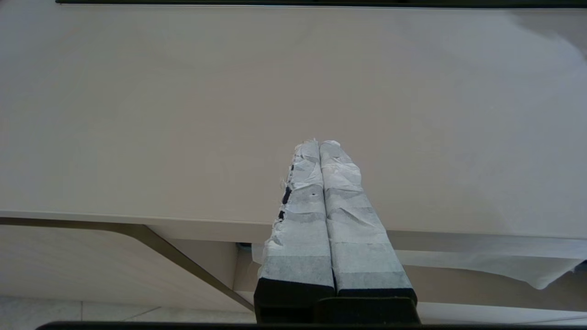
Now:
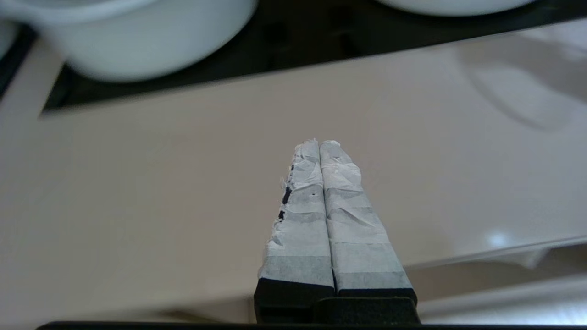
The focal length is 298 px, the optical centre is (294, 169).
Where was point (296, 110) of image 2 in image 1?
[342, 48]
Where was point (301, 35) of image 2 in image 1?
out of view
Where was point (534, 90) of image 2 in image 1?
out of view
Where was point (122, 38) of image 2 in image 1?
out of view
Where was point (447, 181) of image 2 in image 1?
[504, 152]
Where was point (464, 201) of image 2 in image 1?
[521, 176]
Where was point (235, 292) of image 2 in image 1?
[238, 218]
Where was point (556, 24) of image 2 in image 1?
out of view
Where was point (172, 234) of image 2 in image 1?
[179, 145]
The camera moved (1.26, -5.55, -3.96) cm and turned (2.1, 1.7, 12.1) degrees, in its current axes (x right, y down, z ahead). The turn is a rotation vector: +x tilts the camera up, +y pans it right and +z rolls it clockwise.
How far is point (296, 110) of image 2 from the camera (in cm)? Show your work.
Match in image 1: (342, 48)
Lens distortion: small
Corrected for the turn = (342, 48) rotated by (-2.1, -1.7, -12.1) degrees = (308, 55)
Shift in y = 55 - 110 = -55 px
Pixels from centre = 55 - 169 = -114 px
Depth = (focal length · move down - pixels from centre · move ahead) / shift = (298 · (-5.55) - (-114) · (-3.96)) / (-55) = (-1653.9 - 451.44) / (-55) = -2105.34 / (-55) = 38.3 cm
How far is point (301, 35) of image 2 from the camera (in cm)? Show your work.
Match in image 1: out of view, so can't triangulate
Depth ≈ 45.2 cm
